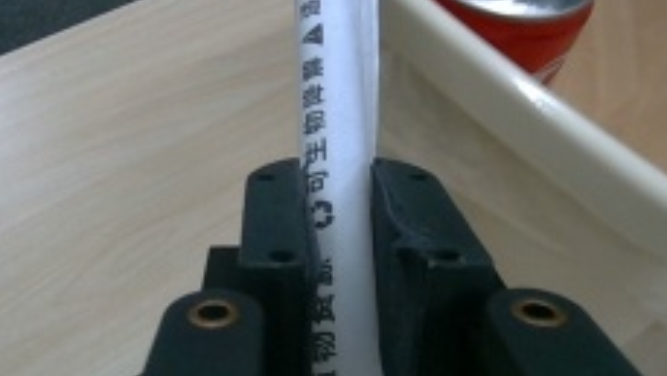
Prompt: How much farther from the viewer is the surface at (x=289, y=100) than the long white paper-wrapped straw located at (x=339, y=42)?
A. 24 cm B. 12 cm
Response: A

Prompt: How far away does the surface at (x=24, y=141) sit from the point where this was shot?
A. 32 cm B. 48 cm
Response: A

Prompt: am i right that the surface at (x=222, y=94) is further from camera than the surface at (x=572, y=225)
A. No B. Yes
Response: B

Prompt: Taking 31 cm as the threshold, is the surface at (x=543, y=42) beyond it from the camera?
A. No B. Yes
Response: A

Prompt: How far is the long white paper-wrapped straw located at (x=339, y=42) away from the surface at (x=365, y=330)?
A. 18 cm B. 10 cm C. 5 cm
Response: C

